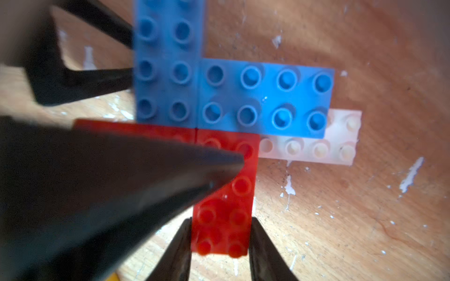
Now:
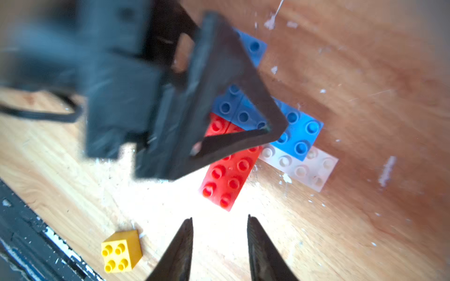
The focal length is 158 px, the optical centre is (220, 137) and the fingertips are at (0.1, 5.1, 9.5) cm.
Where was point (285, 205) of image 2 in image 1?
[287, 219]
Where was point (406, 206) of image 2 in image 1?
[425, 212]
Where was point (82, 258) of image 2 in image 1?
out of view
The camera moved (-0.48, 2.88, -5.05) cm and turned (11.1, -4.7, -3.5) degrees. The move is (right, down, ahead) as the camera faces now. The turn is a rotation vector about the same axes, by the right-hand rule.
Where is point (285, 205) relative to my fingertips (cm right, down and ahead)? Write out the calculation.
Match in image 1: (287, 219)
Lens distortion: small
With the camera's turn undone = (287, 219) rotated by (-11.1, 4.7, 3.5) degrees = (307, 273)
Shift in y = 273 − 205 = 68 px
Pixels from centre = 273 − 137 = 136 px
Depth = (focal length × move down − pixels from centre × move ahead) ÷ shift = (158 × 2.88 − 136 × (-5.05)) ÷ 68 = (455.04 − (-686.8)) ÷ 68 = 1141.84 ÷ 68 = 16.8 cm
Right of the camera ≈ 6.9 cm
Down from the camera ≈ 6.7 cm
Offset = (right, down, depth) − fingertips = (6.9, 6.7, 16.8) − (0.1, 5.1, 9.5) = (6.8, 1.6, 7.3) cm
Between the fingers? no
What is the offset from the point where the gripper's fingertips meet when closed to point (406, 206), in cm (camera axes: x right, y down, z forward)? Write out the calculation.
Match in image 1: (425, 212)
Lens distortion: small
With the camera's turn undone = (425, 212) rotated by (-11.1, 4.7, 3.5) degrees = (492, 285)
Shift in x = 492 − 406 = 86 px
Pixels from centre = 492 − 220 = 272 px
Depth = (focal length × move right − pixels from centre × move ahead) ÷ shift = (158 × (-0.48) − 272 × (-5.05)) ÷ 86 = (-75.84 − (-1373.6)) ÷ 86 = 1297.76 ÷ 86 = 15.1 cm
Right of the camera ≈ 17.8 cm
Down from the camera ≈ 6.1 cm
Offset = (right, down, depth) − fingertips = (17.8, 6.1, 15.1) − (0.1, 5.1, 9.5) = (17.7, 1.0, 5.6) cm
Between the fingers? no
